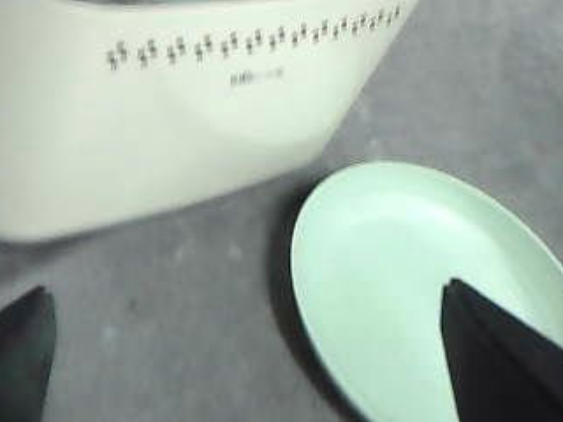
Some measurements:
How far do the fingertips need to slide left or right to match up with the toaster at (90, 72), in inches? left: 2.5 inches
Side offset from my fingertips to the plate at (387, 231), in inches? right: 3.4 inches
How far to go forward till I'm level with the toaster at (90, 72), in inches? roughly 7.8 inches
How deep is the plate at (387, 231) relative to the fingertips, in the gripper's pointing direction, in inches? roughly 13.8 inches
